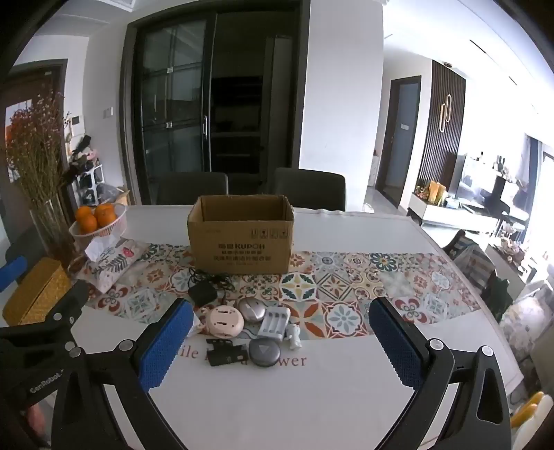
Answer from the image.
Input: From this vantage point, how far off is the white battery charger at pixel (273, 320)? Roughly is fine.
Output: 397 millimetres
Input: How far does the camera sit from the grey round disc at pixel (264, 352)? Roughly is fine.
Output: 321 millimetres
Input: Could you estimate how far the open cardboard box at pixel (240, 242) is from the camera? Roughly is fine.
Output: 452 millimetres
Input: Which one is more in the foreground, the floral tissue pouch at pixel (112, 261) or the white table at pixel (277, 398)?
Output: The white table
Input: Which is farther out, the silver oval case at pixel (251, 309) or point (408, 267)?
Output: Point (408, 267)
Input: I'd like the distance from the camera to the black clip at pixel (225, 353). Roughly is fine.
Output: 315 millimetres
